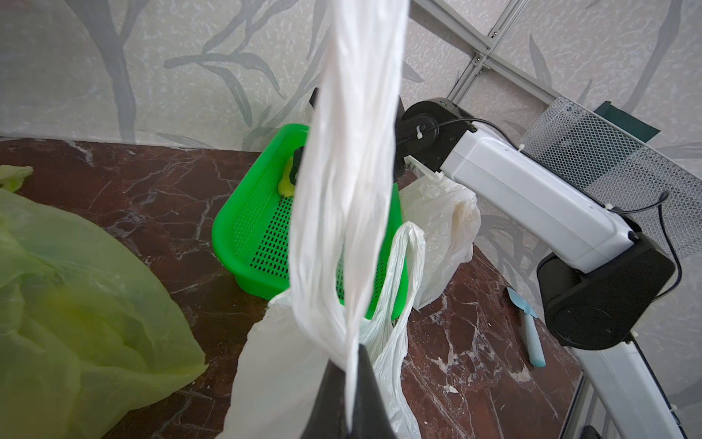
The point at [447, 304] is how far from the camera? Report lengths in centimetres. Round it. 51 cm
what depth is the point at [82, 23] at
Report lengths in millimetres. 331 mm
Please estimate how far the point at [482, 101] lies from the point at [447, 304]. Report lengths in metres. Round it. 0.60 m
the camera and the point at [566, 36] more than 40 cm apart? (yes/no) yes
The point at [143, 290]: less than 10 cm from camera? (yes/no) no
